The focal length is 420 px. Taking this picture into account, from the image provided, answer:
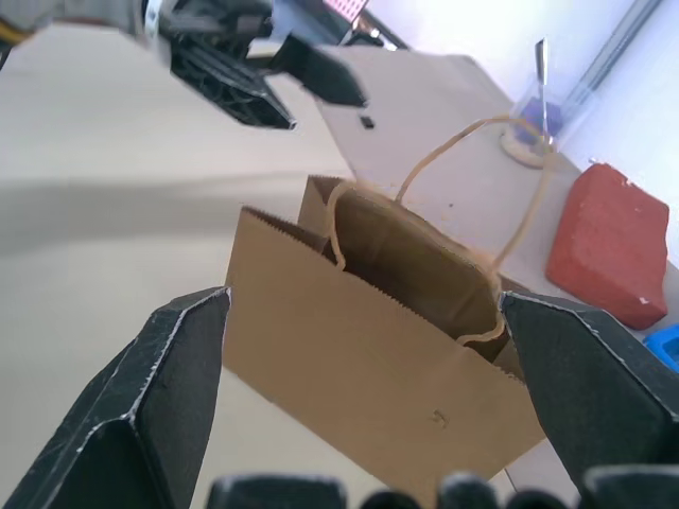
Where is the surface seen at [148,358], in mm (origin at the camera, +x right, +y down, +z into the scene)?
(-29, 16, 65)

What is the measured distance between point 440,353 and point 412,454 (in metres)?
0.09

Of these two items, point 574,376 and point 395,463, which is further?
point 395,463

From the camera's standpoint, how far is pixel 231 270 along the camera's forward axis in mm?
242

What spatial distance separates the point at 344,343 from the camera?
0.760 feet

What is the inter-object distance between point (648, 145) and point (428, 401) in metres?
0.78

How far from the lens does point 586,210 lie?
1.680 feet

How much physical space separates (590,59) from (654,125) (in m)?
0.18

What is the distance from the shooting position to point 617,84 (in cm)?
78.3

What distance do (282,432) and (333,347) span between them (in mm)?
96

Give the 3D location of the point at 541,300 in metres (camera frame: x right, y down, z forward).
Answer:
(0.042, 0.009, 0.086)

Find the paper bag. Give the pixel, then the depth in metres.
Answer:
(371, 350), 0.225 metres

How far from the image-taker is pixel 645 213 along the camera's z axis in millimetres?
549

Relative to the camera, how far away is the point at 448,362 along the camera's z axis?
8.06 inches

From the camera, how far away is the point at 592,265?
0.45m

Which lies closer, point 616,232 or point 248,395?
point 248,395

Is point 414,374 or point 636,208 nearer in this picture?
point 414,374

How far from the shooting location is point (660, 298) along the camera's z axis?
1.457ft
